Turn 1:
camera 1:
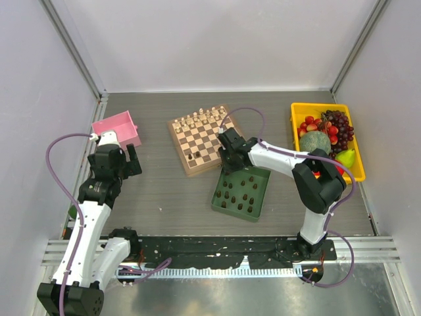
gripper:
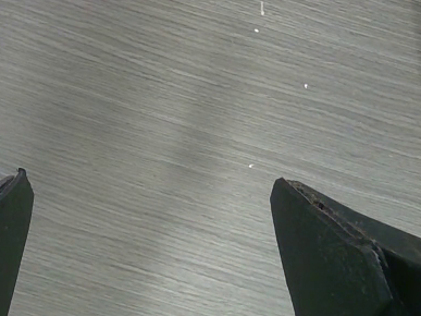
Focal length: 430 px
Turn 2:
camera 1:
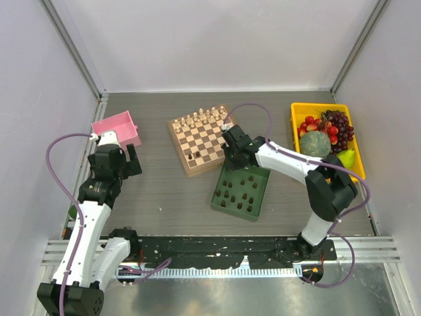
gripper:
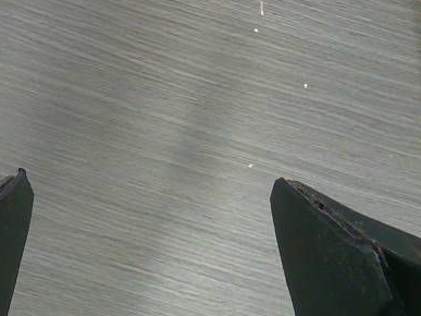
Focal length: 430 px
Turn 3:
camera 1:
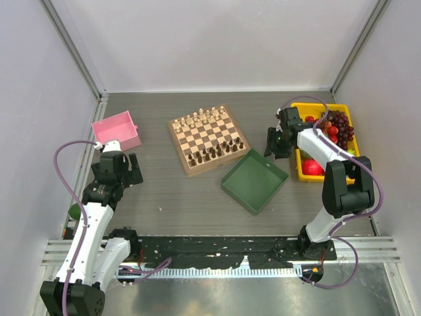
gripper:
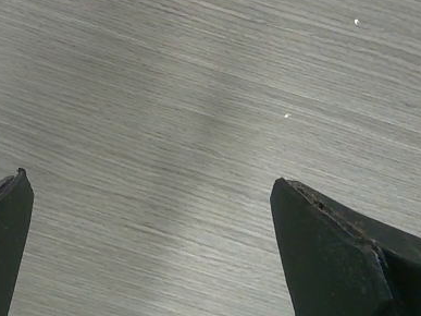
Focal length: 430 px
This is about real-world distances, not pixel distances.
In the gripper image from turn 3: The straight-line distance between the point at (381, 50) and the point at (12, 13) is 23.4 cm.
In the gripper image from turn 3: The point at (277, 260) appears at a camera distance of 28.5 cm.
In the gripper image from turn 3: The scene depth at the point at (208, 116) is 27.2 cm.
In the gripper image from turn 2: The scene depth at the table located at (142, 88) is 31.3 cm.
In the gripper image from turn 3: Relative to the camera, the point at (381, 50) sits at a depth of 27.6 cm.
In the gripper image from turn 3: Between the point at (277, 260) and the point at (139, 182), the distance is 10.2 cm.
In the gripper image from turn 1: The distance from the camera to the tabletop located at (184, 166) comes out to 31.6 cm.
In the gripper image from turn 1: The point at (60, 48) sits 30.8 cm from the camera.
